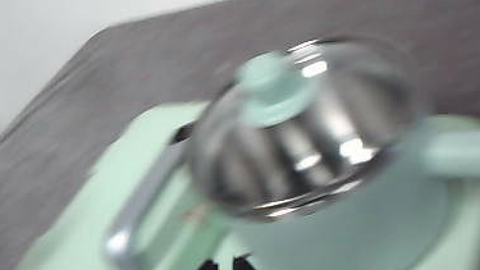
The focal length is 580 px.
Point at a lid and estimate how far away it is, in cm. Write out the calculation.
Position in the image: (307, 117)
Edge pixels: (193, 177), (411, 69)
Span in pixels = √((411 - 193)² + (177 - 69)²) = 243 px
Actual span ≈ 15.2 cm
Distance from the camera = focal length × actual span / span in pixels = 580 × 15.2 / 243 = 36.3 cm
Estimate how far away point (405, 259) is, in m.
0.345
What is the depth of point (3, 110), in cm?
162.2
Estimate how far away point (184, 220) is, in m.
0.435
